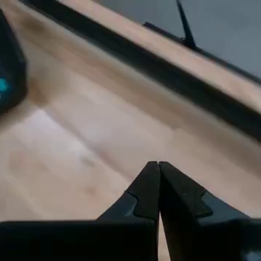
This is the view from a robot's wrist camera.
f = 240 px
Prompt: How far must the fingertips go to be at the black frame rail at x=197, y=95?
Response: 12.9 centimetres

